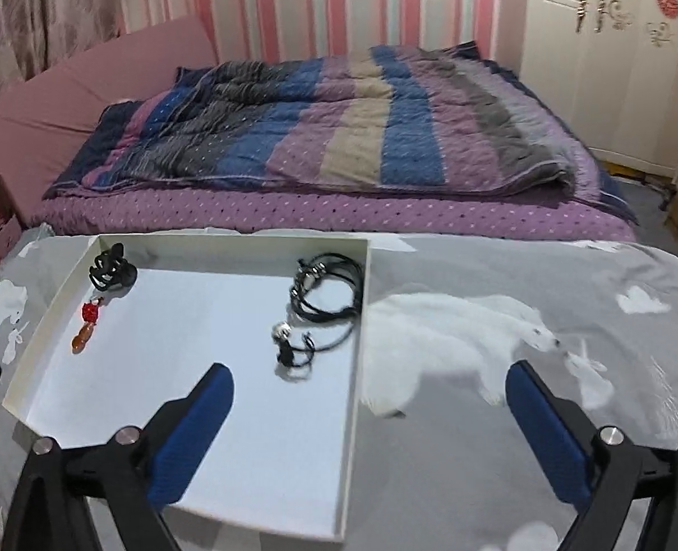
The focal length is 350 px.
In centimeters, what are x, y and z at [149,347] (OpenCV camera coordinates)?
(-17.6, 6.7, 28.0)

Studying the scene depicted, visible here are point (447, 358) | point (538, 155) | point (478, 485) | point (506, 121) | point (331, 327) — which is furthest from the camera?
point (506, 121)

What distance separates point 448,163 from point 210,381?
2.904 feet

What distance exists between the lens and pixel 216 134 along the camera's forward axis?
3.753ft

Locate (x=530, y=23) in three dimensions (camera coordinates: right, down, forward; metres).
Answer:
(1.056, -1.438, 1.342)

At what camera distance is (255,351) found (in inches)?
10.80

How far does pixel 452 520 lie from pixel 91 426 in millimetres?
294

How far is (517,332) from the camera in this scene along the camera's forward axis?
26.2 centimetres

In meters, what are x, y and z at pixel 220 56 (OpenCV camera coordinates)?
(-1.022, -1.790, 2.323)

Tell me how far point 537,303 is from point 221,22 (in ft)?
9.712

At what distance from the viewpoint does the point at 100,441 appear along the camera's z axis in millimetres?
215

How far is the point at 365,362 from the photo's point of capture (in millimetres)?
261

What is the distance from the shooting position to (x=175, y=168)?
99.8cm

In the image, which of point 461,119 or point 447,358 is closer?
point 447,358

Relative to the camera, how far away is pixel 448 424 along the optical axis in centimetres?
22.0

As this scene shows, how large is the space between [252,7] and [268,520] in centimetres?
292.2

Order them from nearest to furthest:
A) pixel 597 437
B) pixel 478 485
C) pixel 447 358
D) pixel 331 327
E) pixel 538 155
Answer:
pixel 597 437 → pixel 478 485 → pixel 447 358 → pixel 331 327 → pixel 538 155

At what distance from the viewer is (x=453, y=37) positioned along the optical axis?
199.5cm

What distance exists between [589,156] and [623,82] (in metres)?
1.415

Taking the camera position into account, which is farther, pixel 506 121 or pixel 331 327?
pixel 506 121

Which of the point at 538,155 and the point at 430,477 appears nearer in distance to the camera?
the point at 430,477

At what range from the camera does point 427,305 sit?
0.959 feet

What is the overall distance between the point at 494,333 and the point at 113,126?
66.45 inches
